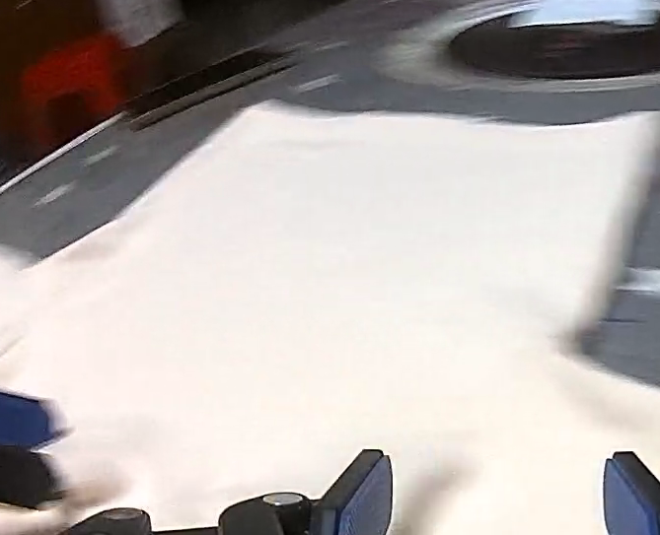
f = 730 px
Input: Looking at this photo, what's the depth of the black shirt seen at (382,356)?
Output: I can't see the black shirt here.
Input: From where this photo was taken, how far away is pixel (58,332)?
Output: The camera is 13.2 in from pixel (58,332).
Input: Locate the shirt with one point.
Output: (348,276)
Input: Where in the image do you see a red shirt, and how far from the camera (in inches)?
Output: The camera can't see the red shirt from here.
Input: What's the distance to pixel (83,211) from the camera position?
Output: Roughly 18.6 in from the viewpoint.
